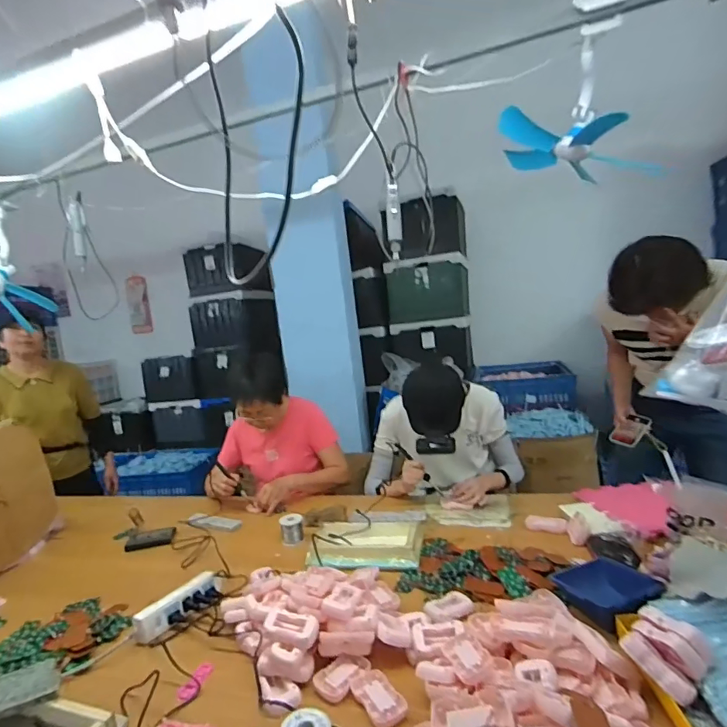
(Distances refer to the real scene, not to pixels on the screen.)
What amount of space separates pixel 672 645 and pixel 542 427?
2.01 metres

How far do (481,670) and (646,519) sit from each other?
29.57 inches

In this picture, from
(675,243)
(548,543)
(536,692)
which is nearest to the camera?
(536,692)

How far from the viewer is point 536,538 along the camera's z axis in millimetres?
1094

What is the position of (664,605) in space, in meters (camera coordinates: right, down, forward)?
(0.453, 0.371, 0.716)

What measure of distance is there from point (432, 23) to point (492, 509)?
1.17 metres

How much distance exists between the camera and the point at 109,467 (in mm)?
1998

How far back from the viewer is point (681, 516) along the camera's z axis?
0.95 meters

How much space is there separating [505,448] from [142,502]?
118.8 centimetres

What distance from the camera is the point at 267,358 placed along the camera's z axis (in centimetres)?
129.4

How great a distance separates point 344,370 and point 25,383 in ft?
5.44

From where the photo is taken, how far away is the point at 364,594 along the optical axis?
810mm

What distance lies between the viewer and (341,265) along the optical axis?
9.346 feet

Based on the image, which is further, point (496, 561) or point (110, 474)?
point (110, 474)

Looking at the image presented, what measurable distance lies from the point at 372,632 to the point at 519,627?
0.22m

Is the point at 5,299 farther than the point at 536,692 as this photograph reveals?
Yes

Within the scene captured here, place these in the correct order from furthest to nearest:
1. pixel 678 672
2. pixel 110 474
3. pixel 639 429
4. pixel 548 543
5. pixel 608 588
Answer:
1. pixel 110 474
2. pixel 639 429
3. pixel 548 543
4. pixel 608 588
5. pixel 678 672

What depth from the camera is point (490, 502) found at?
4.173 feet

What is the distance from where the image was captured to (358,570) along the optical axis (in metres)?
0.98

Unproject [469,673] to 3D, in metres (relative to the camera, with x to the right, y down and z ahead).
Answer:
(0.145, 0.436, 0.631)

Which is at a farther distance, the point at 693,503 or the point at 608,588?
the point at 693,503

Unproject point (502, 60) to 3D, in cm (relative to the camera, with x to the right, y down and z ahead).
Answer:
(30.1, -67.1, 107.1)

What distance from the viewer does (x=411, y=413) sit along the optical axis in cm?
129.3
